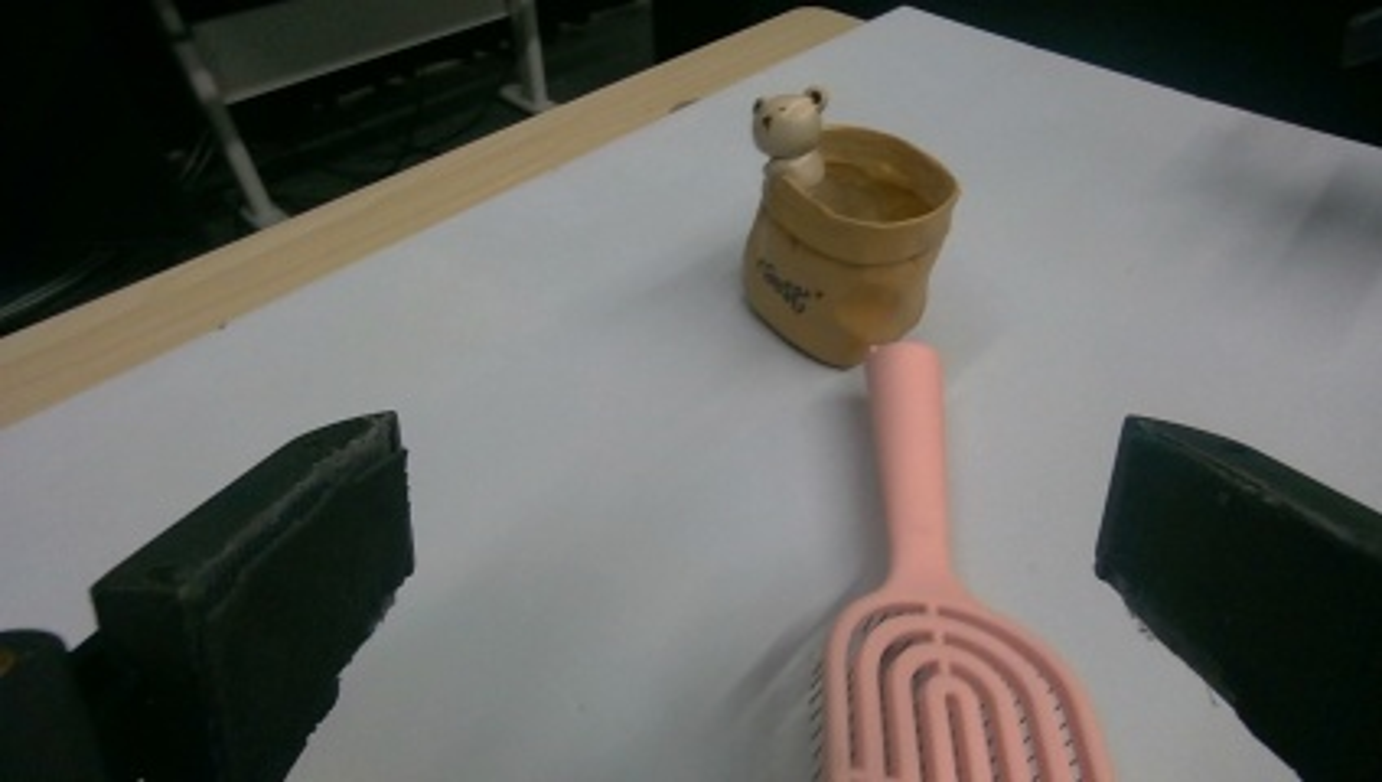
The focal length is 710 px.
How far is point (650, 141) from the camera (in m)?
0.45
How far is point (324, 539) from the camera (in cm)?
6.9
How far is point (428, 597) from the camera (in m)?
0.24
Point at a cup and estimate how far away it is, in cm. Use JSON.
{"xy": [849, 249], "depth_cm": 27.0}
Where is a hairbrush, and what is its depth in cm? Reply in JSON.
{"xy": [937, 637], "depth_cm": 20.6}
